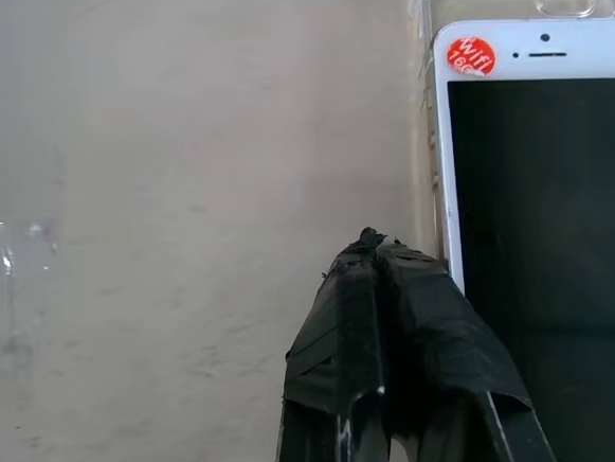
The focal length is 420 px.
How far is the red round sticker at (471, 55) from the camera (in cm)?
10.5
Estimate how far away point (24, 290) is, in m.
0.107
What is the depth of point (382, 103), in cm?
11.4
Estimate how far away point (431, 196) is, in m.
0.109
